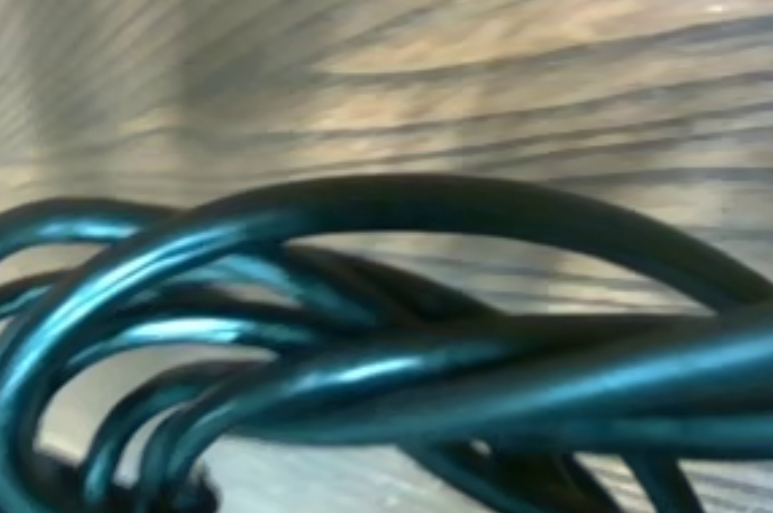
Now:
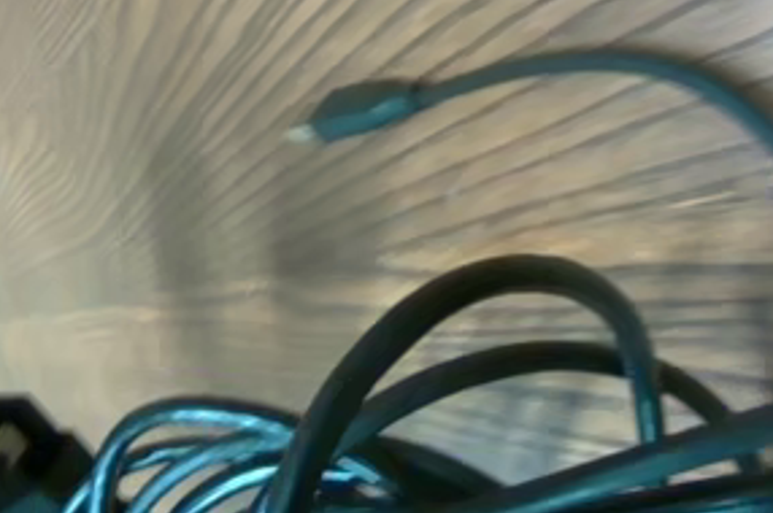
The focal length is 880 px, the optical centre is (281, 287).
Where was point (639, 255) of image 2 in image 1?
[714, 9]
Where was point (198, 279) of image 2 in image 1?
[83, 122]
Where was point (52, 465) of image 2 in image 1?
out of view
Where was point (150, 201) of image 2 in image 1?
[22, 26]
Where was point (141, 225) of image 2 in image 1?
[13, 60]
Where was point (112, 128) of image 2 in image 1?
out of view
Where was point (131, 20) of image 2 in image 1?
out of view
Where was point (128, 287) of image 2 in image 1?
out of view
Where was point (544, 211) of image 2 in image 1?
out of view
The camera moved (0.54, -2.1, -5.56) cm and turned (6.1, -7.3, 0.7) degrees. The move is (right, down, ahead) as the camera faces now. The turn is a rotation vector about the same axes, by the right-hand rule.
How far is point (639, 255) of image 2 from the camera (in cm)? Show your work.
Match in image 1: (714, 9)
Lens distortion: small
Without the rotation = (714, 9) rotated by (-6.1, 7.3, -0.7) degrees = (845, 87)
Parallax in x = 845 - 639 = 206 px
Pixels from centre = 845 - 281 = 564 px
Depth = (focal length * move right - pixels from centre * move ahead) / parallax = (880 * 0.54 - 564 * (-5.56)) / 206 = (475.2 - (-3135.84)) / 206 = 3611.04 / 206 = 17.5 cm
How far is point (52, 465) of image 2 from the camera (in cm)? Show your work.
Match in image 1: out of view, so can't triangulate
Depth by eye: about 25.7 cm
